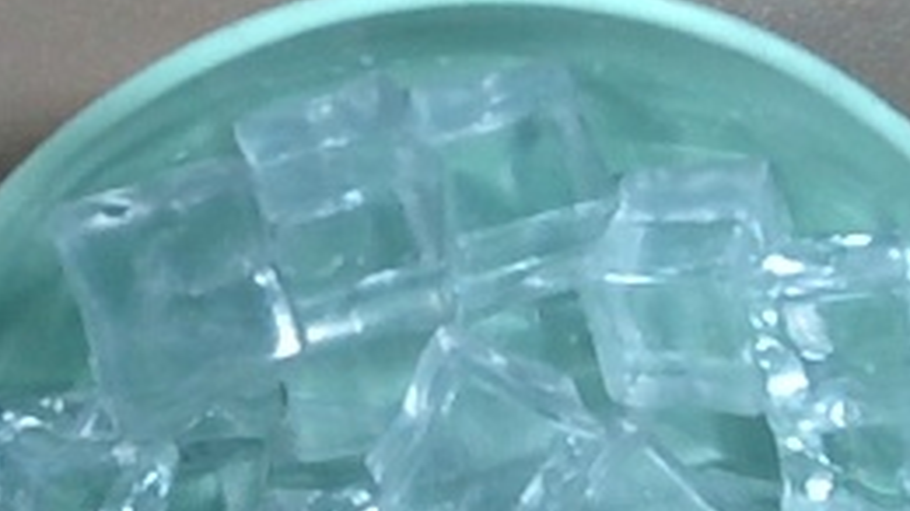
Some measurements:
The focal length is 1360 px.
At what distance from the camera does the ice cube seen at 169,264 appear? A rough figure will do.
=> Approximately 15 cm.
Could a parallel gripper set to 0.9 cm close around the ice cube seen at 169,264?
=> No.
